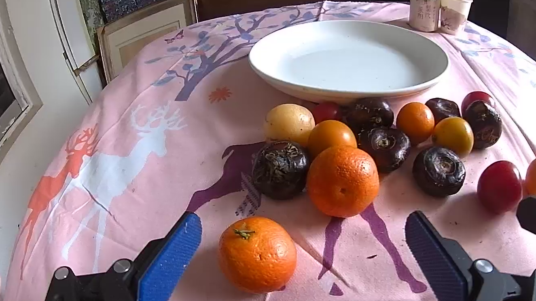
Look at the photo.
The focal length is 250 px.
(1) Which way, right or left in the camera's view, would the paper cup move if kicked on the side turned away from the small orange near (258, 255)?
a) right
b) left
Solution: b
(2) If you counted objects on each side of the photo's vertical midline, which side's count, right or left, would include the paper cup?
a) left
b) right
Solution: b
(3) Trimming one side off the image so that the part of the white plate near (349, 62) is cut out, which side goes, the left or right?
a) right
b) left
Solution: a
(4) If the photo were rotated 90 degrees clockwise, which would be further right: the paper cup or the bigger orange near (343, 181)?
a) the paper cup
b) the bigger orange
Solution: a
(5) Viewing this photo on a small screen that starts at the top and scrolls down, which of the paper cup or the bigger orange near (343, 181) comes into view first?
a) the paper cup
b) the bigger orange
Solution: a
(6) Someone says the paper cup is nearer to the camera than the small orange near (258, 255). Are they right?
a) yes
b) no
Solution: b
